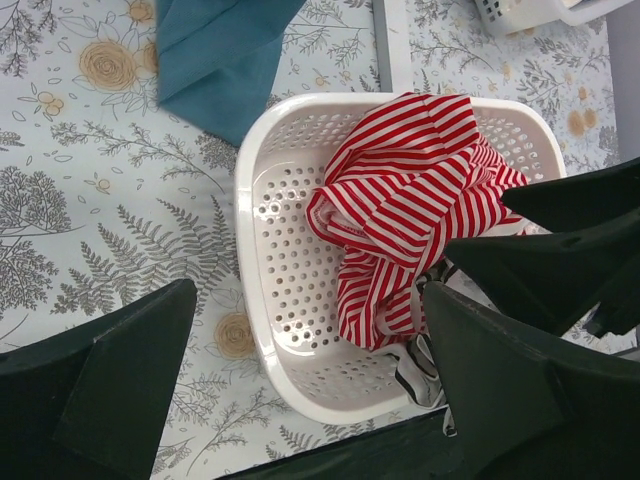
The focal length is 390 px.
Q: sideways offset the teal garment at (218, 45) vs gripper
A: Something like 7.2 centimetres left.
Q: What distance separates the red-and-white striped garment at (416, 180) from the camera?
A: It's about 28.3 centimetres away.
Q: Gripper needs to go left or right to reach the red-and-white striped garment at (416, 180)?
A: For the red-and-white striped garment at (416, 180), it's right.
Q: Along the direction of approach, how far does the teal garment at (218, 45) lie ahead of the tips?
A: Estimated 22.6 centimetres.
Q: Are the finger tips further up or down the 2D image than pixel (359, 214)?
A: The finger tips are further down in the 2D image.
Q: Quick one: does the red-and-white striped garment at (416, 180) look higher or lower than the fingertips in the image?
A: The red-and-white striped garment at (416, 180) is higher in the image.
